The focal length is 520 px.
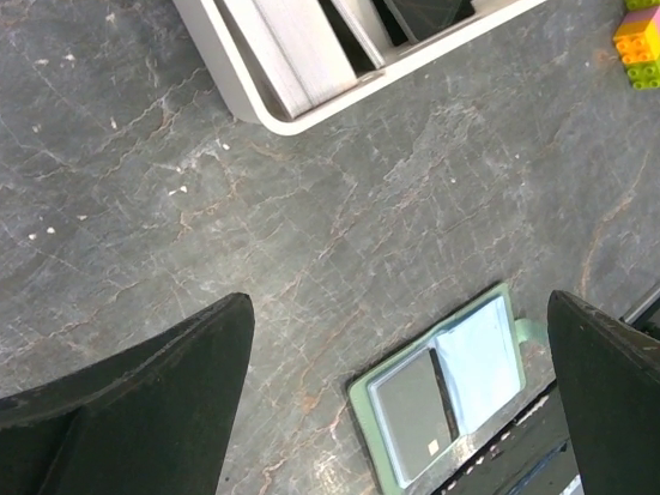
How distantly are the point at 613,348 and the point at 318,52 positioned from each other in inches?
7.66

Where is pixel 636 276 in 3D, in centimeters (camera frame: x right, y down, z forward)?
(33.1, 3.2, 51.9)

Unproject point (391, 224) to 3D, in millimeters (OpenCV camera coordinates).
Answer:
(41, -15, 345)

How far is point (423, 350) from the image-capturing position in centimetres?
36.5

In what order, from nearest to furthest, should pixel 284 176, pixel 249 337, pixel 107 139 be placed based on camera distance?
pixel 249 337
pixel 107 139
pixel 284 176

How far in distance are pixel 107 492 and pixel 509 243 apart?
1.227 ft

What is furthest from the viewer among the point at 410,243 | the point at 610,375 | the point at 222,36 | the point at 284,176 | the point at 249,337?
the point at 410,243

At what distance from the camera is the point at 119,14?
0.25 meters

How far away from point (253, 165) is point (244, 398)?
0.438ft

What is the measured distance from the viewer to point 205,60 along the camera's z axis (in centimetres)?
26.4

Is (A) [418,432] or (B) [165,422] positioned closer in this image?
(B) [165,422]

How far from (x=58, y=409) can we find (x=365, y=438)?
0.30 meters

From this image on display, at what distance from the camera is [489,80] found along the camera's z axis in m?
0.37

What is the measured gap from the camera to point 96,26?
24.8 centimetres

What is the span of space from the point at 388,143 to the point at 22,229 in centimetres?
20.3

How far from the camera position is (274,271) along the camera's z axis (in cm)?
30.9

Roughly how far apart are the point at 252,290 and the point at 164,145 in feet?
0.30

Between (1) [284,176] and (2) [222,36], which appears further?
(1) [284,176]

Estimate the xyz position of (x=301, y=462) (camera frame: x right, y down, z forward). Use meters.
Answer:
(-0.017, 0.136, 0.337)

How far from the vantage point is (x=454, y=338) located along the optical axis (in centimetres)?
37.8

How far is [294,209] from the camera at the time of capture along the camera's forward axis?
309mm

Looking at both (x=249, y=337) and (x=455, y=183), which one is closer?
(x=249, y=337)

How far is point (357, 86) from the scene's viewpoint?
0.827 ft
